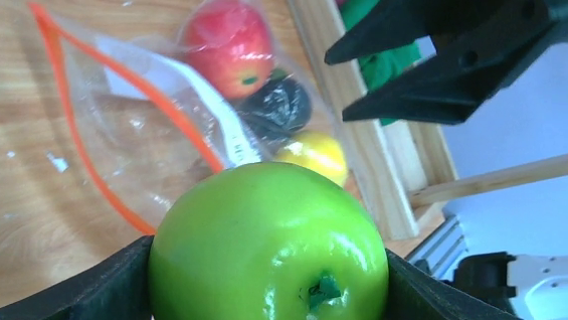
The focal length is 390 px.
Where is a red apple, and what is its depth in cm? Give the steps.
Position in the image: (227, 35)
Edges: (196, 13), (267, 78)
Apparent size = √((267 - 196)² + (78 - 13)²) = 96 px
Real size ≈ 7.9 cm
Distance from the camera = focal length × real size / apparent size = 390 × 7.9 / 96 = 32.1 cm
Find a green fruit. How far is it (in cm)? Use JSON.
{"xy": [267, 267], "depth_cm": 10.0}
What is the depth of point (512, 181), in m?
0.50
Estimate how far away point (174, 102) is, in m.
0.24
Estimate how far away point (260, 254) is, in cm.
10.1
